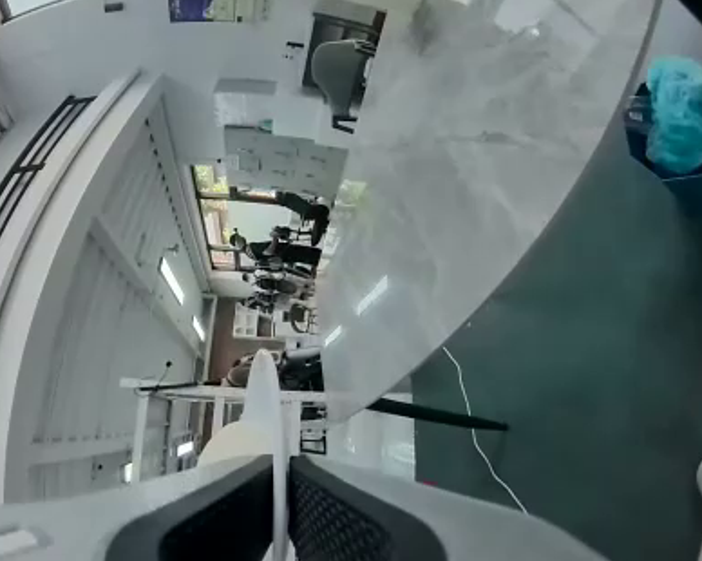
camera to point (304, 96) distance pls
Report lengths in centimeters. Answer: Point (304, 96) sits about 262.9 centimeters away.
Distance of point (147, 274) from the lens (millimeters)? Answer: Roughly 3140 millimeters from the viewpoint.
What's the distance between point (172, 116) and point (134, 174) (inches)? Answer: About 36.8 inches, straight-line.
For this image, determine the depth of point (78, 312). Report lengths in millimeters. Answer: 1661 millimeters or so.
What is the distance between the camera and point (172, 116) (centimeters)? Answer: Close to 285.9 centimeters.
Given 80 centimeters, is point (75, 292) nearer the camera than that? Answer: nope
